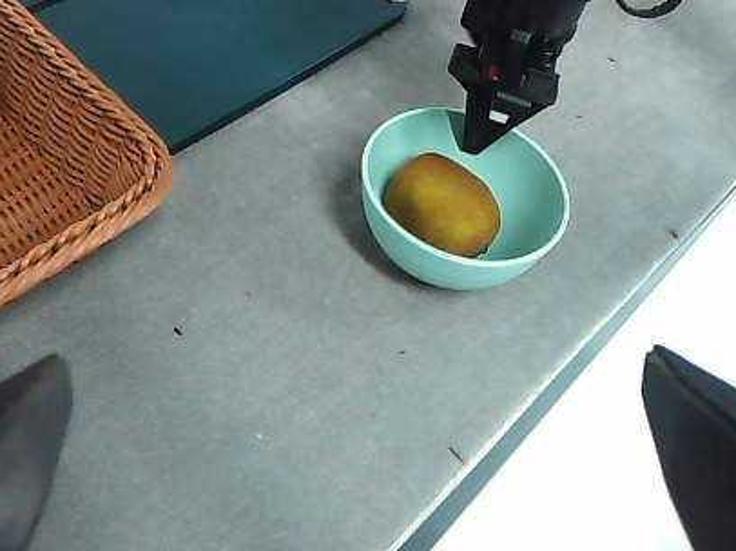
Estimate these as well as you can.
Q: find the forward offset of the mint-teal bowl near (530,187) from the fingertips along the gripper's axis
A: About 35.0 centimeters along the axis.
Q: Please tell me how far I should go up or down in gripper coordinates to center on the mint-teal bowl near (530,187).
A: You'd move 10.7 centimeters down.
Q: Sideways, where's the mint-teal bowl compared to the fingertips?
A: Should be 10.0 centimeters to the right.
